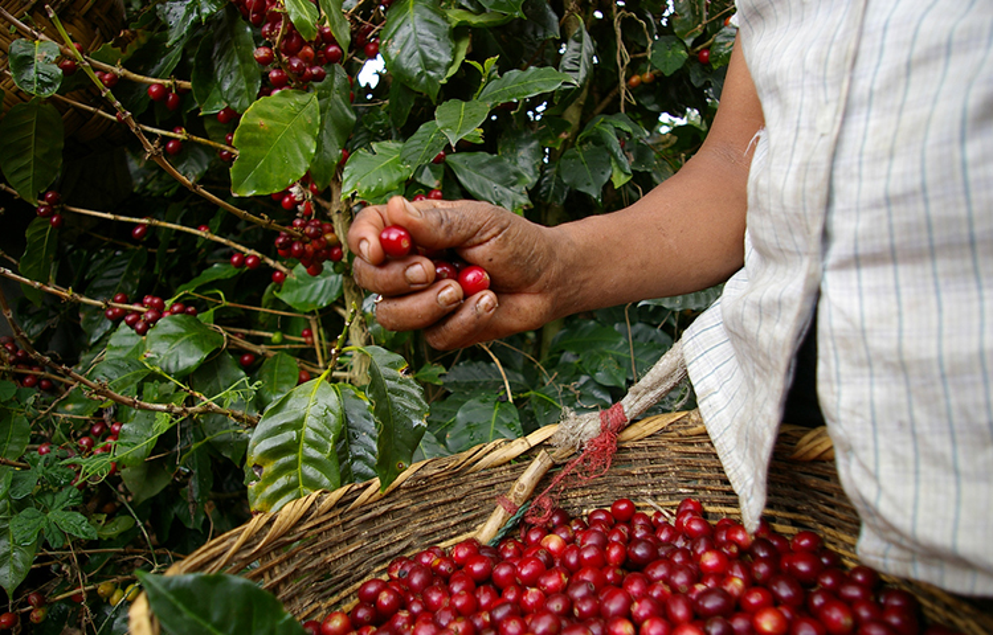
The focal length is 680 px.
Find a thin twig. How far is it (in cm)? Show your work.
Location: (156, 148)
Edge pixels: (45, 8), (307, 238)
Size in the image = √((307 − 45)² + (238 − 8)²) = 349 px
Actual size ≈ 23.0 cm
Distance = focal length × actual size ÷ size in the image = 680 × 23.0 ÷ 349 = 44.8 cm
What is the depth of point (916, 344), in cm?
24.6
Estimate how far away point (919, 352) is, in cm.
24.5
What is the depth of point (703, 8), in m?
0.591
